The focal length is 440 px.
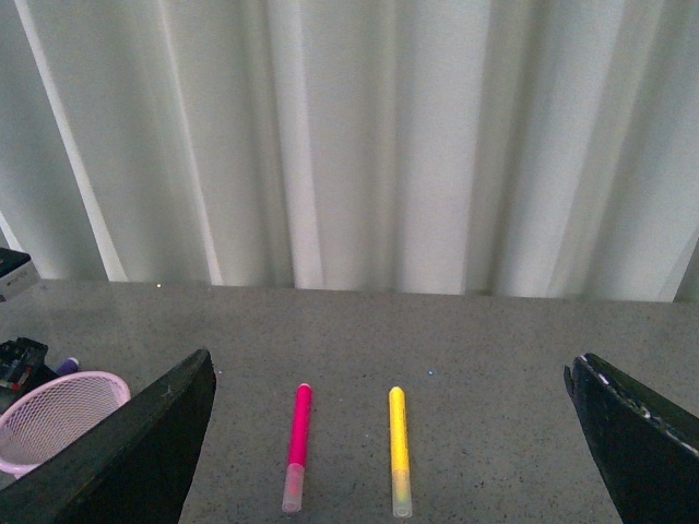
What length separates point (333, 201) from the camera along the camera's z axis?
589 mm

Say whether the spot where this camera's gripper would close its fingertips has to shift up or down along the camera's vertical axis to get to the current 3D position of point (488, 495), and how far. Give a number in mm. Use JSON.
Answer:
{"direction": "down", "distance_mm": 173}

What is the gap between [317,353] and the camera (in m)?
0.53

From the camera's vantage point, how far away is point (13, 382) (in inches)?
16.16

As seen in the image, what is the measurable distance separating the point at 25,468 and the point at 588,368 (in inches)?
14.49

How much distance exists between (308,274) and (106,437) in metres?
0.59

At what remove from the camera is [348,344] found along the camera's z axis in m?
0.55

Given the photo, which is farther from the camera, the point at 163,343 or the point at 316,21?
the point at 163,343

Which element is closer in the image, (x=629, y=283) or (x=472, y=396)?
(x=472, y=396)

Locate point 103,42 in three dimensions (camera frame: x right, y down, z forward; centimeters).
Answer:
(-29.3, -26.8, 51.2)

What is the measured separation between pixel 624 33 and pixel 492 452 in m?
0.45

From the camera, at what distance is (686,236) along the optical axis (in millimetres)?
558

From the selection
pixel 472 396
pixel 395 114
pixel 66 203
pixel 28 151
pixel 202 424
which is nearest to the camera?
pixel 202 424

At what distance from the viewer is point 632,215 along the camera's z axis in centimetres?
58.4

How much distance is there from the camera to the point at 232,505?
365 mm

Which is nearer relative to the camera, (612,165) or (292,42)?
(292,42)

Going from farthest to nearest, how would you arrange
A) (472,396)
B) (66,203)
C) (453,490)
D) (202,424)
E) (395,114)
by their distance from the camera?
(66,203)
(395,114)
(472,396)
(453,490)
(202,424)

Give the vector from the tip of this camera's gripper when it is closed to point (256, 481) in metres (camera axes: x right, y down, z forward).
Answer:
(-0.091, 0.169, 0.284)

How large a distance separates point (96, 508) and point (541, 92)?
0.58 metres

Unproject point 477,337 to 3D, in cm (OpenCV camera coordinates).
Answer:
(16.4, 9.0, 55.4)

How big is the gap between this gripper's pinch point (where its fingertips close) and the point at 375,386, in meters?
0.40

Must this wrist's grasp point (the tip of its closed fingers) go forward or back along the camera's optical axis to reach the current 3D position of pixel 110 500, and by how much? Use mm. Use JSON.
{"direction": "back", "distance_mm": 35}

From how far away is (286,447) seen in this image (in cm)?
41.6

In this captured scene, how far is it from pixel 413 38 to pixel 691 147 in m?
0.35

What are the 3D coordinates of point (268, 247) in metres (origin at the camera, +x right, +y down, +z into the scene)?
(-0.126, -0.031, 0.676)

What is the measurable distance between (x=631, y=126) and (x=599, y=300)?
0.24m

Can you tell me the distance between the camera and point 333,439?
422 millimetres
